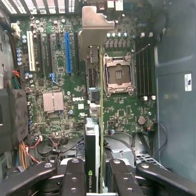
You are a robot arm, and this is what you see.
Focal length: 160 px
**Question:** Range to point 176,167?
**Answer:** About 34.7 centimetres

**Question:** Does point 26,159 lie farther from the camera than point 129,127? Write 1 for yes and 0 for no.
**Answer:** 0

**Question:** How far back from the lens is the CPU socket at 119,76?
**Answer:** About 38.8 centimetres

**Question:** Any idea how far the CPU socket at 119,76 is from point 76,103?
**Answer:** About 12.0 centimetres

